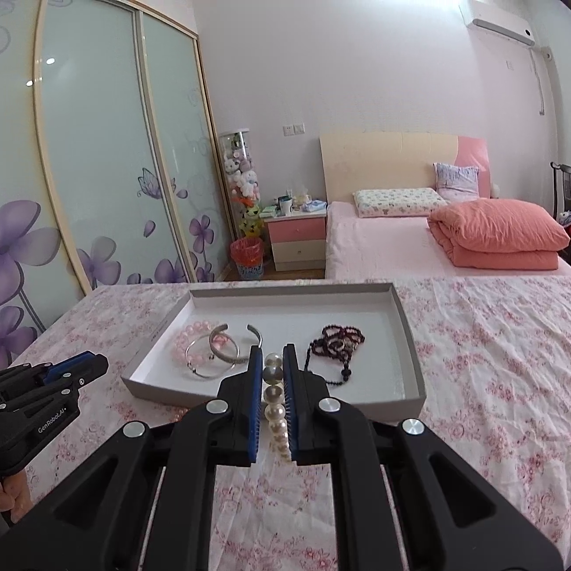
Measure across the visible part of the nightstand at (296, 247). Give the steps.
Actual size ≈ 45.8 cm
Edges: (294, 211), (298, 269)
Size in the image = √((298 − 294)² + (269 − 211)²) = 58 px
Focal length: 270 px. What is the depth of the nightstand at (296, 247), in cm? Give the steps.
Depth = focal length × actual size / size in the image = 270 × 45.8 / 58 = 213.2 cm
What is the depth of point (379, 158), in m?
1.846
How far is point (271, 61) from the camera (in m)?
1.671
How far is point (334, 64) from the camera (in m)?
1.594
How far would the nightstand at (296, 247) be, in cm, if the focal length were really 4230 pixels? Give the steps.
Depth = focal length × actual size / size in the image = 4230 × 45.8 / 58 = 3340.2 cm
